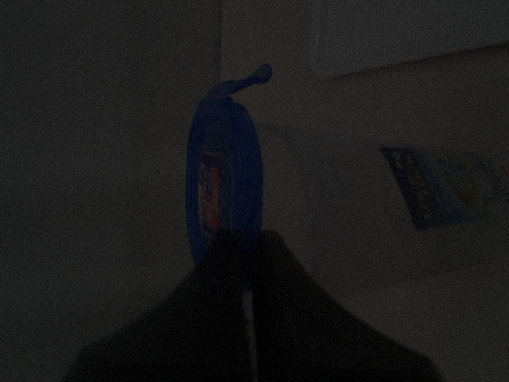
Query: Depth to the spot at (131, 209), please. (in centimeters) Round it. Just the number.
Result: 53
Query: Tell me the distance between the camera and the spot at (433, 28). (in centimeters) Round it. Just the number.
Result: 27
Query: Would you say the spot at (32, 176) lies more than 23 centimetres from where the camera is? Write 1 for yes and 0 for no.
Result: 1
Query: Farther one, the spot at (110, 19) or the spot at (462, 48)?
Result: spot at (110, 19)
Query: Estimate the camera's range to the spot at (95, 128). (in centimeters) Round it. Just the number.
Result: 50
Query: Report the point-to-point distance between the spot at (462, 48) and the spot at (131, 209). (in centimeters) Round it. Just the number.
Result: 43
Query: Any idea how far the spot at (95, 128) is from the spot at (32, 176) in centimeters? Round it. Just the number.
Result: 9
